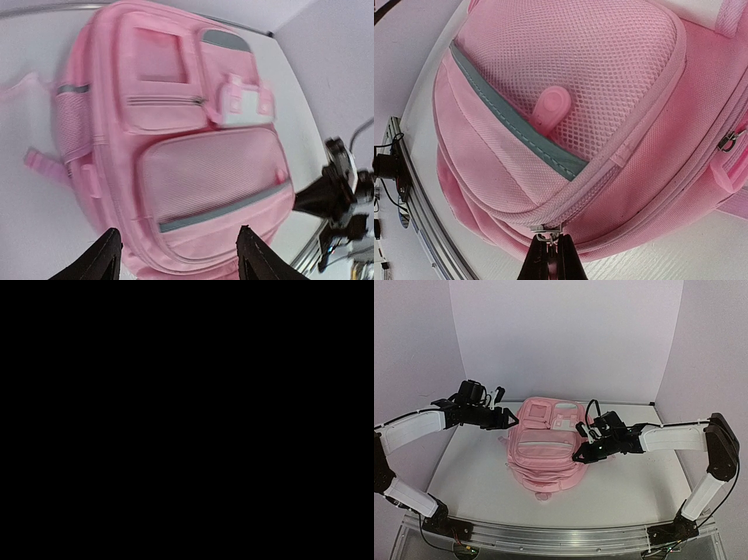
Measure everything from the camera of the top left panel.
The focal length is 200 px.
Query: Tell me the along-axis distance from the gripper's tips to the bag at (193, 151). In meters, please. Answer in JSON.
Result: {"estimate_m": 0.130}
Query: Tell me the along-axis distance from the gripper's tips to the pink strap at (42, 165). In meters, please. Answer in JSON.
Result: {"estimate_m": 0.125}
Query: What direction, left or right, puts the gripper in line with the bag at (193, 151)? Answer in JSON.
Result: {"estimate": "right"}
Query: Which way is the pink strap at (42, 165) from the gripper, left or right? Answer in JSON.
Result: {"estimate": "left"}
